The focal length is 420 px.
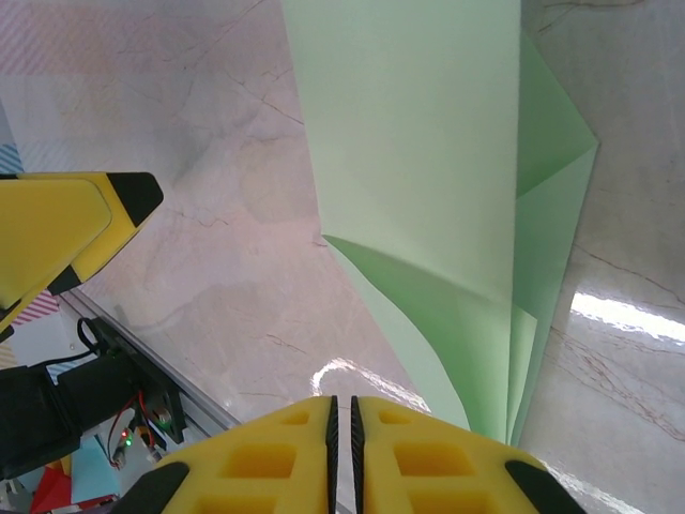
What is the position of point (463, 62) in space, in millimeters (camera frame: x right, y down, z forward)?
(35, -54, 116)

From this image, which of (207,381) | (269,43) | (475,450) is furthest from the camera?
(207,381)

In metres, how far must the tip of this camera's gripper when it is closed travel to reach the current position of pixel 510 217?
0.07

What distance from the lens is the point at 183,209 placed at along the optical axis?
26.3 centimetres

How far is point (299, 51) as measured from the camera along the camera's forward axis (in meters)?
0.16

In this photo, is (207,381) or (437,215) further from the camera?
(207,381)

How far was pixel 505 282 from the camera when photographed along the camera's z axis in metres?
0.13

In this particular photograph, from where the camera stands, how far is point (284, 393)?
0.805 feet

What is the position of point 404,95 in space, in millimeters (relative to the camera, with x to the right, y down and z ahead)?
(21, -52, 133)

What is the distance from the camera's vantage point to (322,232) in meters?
0.18

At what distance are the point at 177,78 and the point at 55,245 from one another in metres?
0.14

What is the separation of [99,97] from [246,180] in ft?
0.59

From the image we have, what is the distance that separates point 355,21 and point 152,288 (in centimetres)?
28.1

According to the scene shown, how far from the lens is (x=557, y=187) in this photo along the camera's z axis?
0.359 ft

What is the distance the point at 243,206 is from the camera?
0.22 meters

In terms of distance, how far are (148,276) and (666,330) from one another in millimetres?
336

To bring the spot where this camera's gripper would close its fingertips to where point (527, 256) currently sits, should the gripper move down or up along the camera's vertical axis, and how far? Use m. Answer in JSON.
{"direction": "up", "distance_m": 0.036}

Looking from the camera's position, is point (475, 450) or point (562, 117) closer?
point (475, 450)

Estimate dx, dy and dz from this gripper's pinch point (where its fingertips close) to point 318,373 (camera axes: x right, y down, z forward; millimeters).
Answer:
(-11, 23, 122)

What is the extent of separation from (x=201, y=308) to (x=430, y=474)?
24.4 centimetres

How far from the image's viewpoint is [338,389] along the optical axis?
20.6cm

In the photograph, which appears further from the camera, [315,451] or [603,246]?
[603,246]

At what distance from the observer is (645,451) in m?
0.12

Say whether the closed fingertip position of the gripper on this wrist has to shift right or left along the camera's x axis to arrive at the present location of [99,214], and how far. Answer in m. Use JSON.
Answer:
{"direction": "left", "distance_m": 0.078}

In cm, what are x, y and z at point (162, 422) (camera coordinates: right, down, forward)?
(-17.5, 16.3, 41.6)

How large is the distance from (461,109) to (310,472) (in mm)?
103

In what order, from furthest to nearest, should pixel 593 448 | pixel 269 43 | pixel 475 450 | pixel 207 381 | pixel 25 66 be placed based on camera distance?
pixel 25 66, pixel 207 381, pixel 269 43, pixel 593 448, pixel 475 450
